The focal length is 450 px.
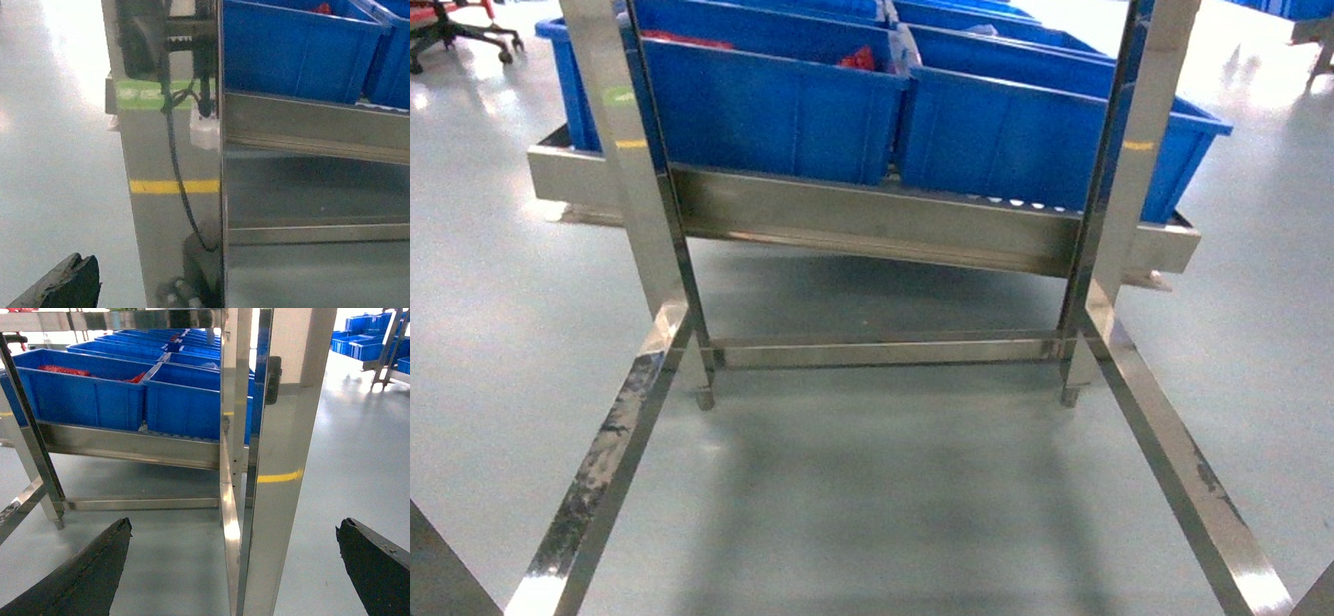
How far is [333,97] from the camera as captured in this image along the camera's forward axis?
2.823 ft

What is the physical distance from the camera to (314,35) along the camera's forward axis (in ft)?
2.61

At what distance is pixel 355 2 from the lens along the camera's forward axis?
95.9 centimetres

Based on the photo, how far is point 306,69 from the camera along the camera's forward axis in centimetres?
83.1

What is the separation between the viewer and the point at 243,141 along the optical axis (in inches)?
33.64

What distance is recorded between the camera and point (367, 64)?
2.694ft

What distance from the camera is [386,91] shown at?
33.71 inches

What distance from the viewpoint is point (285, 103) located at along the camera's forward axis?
807mm

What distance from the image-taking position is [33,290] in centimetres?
8.3
